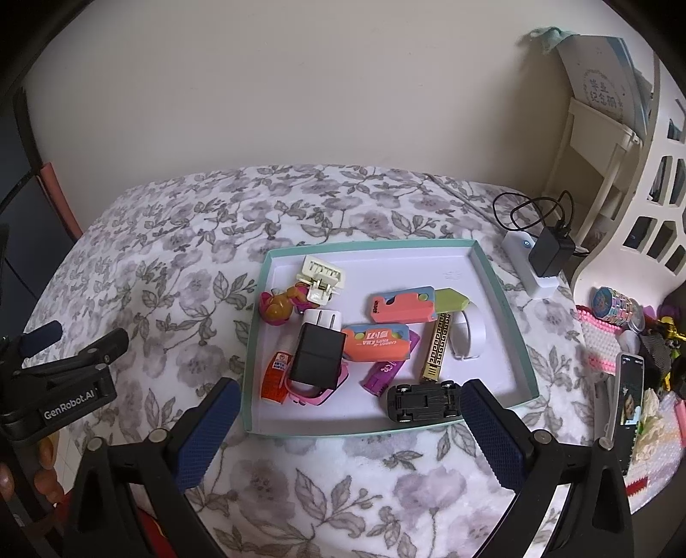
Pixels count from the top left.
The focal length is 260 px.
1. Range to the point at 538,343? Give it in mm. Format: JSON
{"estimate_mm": 268}
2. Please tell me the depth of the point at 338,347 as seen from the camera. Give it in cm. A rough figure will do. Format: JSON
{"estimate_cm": 22}
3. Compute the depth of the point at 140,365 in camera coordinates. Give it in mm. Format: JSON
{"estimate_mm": 266}
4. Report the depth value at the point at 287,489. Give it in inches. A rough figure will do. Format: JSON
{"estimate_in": 8}
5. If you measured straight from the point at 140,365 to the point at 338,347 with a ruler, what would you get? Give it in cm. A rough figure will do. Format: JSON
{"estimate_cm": 28}
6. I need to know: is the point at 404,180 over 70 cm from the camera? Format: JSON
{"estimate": false}
